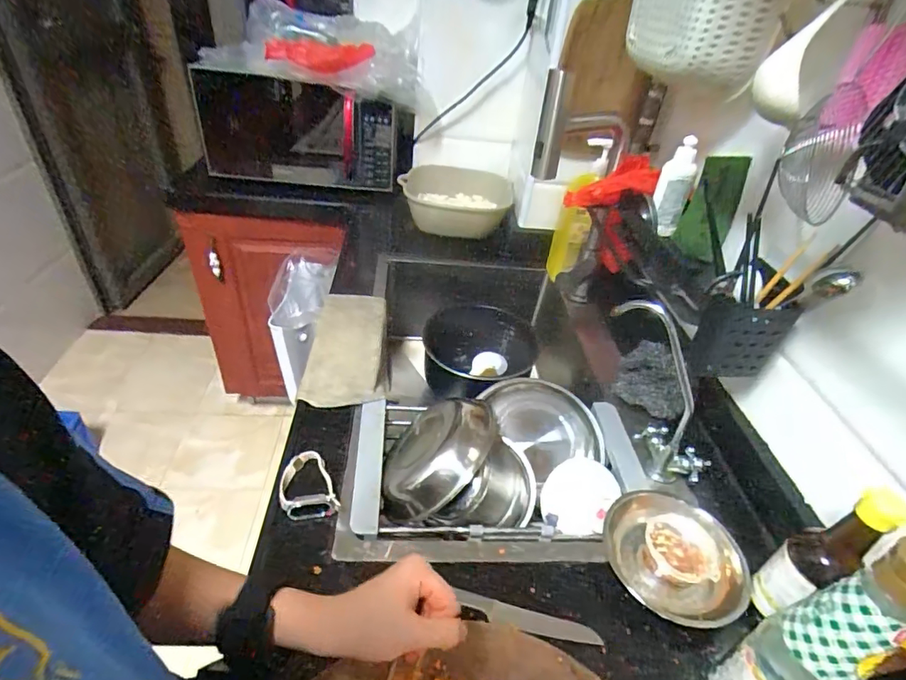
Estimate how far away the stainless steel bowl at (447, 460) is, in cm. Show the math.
Edges: (483, 401), (387, 515)
Actual span ~ 19.0 cm
Span in the image = sqrt((483 - 387)**2 + (515 - 401)**2) = 149 px
Focal length ~ 480 px
Depth = focal length * actual span / span in the image = 480 * 19.0 / 149 = 61.2 cm
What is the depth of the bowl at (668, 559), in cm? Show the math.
Edges: (607, 559), (746, 560)
Actual span ~ 15.1 cm
Span in the image = sqrt((746 - 607)**2 + (560 - 559)**2) = 139 px
Depth = focal length * actual span / span in the image = 480 * 15.1 / 139 = 52.1 cm
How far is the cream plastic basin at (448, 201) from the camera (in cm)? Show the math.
Edges: (397, 182), (513, 194)
Actual span ~ 27.7 cm
Span in the image = sqrt((513 - 397)**2 + (194 - 182)**2) = 117 px
Depth = focal length * actual span / span in the image = 480 * 27.7 / 117 = 113.6 cm
